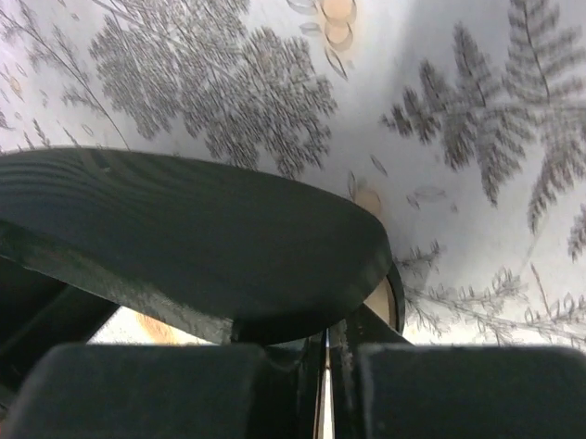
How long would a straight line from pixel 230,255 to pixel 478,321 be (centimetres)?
8.6
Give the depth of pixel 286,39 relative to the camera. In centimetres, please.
12.5
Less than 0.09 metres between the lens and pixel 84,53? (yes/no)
no
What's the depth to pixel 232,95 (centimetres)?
14.7
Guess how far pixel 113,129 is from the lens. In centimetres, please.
19.9
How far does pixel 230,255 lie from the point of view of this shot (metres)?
0.099
